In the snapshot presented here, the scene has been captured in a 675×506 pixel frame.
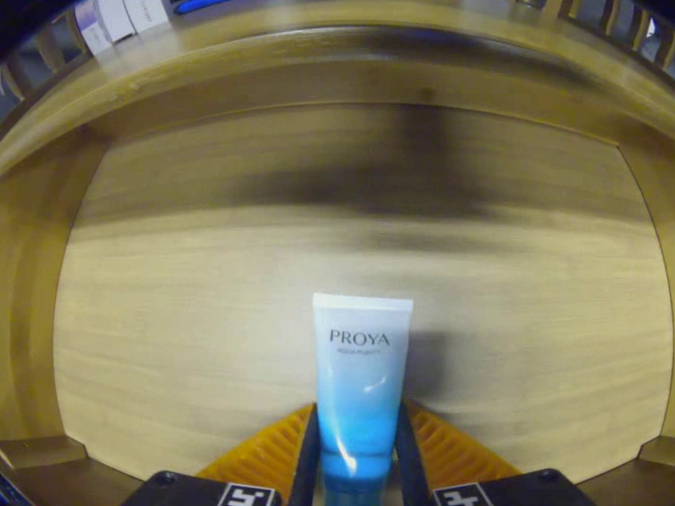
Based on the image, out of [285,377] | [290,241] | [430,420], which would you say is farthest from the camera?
[290,241]

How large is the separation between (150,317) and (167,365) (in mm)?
33

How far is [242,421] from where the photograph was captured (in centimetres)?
12.5

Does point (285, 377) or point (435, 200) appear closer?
point (285, 377)

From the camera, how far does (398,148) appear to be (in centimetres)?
16.6

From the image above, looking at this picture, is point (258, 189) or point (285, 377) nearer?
point (285, 377)

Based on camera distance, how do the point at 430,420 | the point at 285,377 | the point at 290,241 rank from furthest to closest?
the point at 290,241
the point at 285,377
the point at 430,420

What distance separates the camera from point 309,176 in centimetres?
16.5

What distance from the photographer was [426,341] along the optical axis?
13.1cm

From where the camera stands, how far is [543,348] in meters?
0.121

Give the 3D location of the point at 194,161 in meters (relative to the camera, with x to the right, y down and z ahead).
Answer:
(-0.095, -0.071, 0.178)

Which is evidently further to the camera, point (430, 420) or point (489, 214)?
point (489, 214)

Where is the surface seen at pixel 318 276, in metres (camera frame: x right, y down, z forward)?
(-0.009, 0.013, 0.146)

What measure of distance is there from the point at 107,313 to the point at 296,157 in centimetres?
16.2

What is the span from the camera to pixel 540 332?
4.87 inches

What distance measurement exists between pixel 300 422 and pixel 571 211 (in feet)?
0.660

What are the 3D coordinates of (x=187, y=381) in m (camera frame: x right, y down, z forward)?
(-0.081, 0.074, 0.133)

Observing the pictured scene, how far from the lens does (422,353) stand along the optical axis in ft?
0.424

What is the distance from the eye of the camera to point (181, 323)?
0.471ft

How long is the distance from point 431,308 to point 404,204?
0.203ft

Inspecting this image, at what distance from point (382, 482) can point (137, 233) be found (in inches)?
8.33

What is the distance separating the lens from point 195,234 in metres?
0.161

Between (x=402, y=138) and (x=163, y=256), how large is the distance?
0.160m
